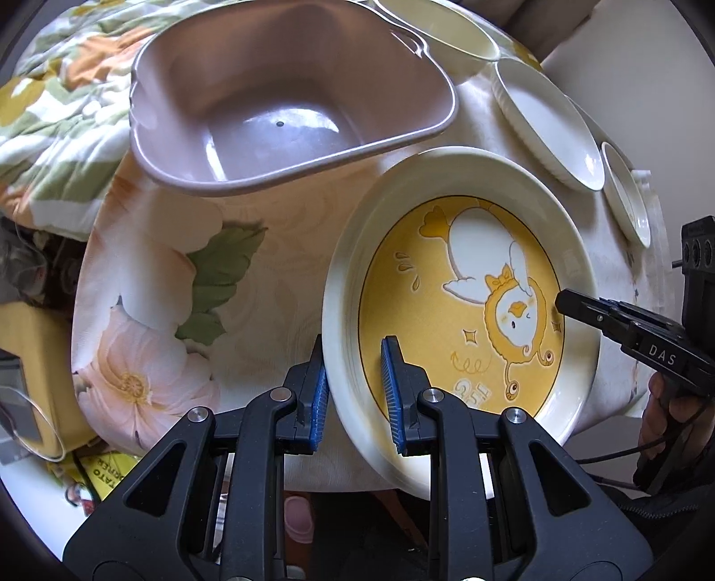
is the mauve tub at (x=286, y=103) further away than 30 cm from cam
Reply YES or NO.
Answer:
NO
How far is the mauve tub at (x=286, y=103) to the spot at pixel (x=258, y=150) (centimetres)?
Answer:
Around 4.4 cm, point to point.
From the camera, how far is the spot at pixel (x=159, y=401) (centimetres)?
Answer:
The depth is 10.0 cm.
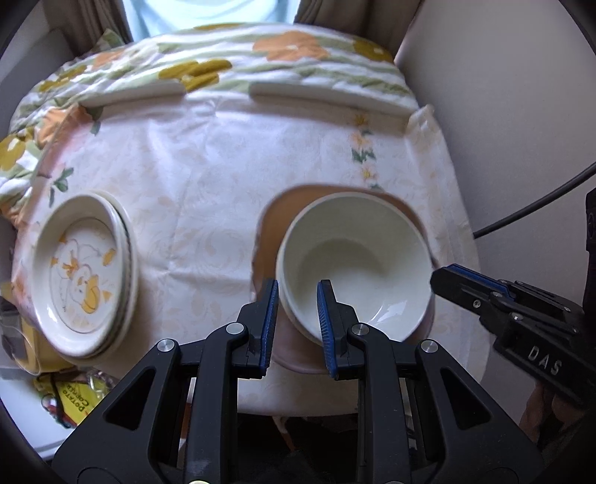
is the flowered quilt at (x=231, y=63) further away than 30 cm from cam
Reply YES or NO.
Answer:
YES
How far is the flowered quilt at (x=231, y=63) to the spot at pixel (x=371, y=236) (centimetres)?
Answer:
Around 78.9 cm, point to point.
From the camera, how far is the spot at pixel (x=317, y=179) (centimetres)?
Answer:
The depth is 26.7 cm.
